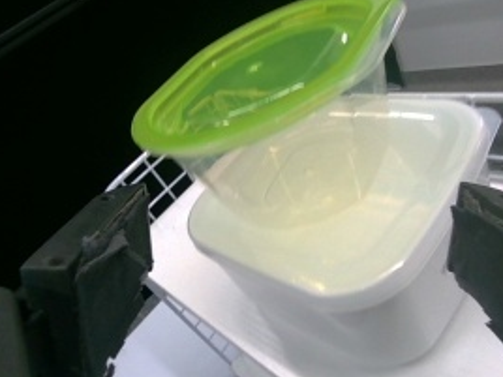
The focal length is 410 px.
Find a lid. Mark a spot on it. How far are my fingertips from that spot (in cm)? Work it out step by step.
Where the fingertips would meet: at (298, 207), depth ≈ 11.2 cm
Lid: at (342, 261), depth ≈ 14.5 cm
Ahead = object depth - fingertip depth = 14.5 - 11.2 = 3.3 cm
Right of the fingertips ≈ 1.8 cm
Down from the fingertips ≈ 2.1 cm
Distance = sqrt(ahead^2 + right^2 + down^2) = sqrt(3.3^2 + 1.8^2 + 2.1^2) = 4.3 cm
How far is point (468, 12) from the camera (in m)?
1.564
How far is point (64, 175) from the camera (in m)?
1.087
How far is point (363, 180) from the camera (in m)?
0.169
